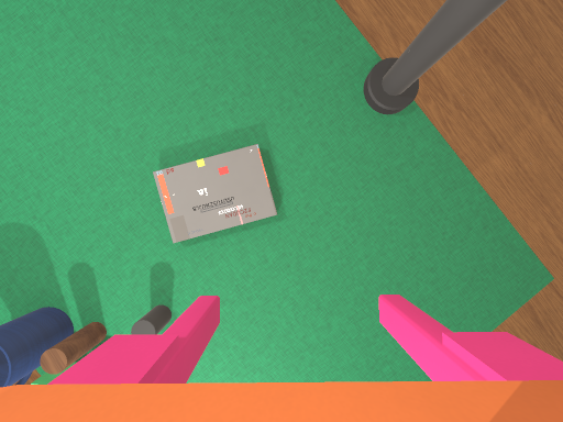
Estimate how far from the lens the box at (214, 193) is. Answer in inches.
14.0 inches

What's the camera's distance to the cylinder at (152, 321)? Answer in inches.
13.0 inches

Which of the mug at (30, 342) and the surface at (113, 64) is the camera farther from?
the surface at (113, 64)

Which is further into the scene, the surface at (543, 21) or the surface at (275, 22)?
the surface at (543, 21)

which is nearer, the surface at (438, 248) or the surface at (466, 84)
the surface at (438, 248)

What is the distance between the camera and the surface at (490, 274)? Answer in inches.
15.4 inches

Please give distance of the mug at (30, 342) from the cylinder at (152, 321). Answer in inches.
6.7 inches

